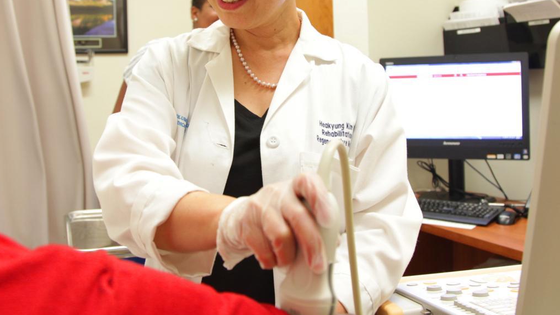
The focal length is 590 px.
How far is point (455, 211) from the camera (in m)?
2.148
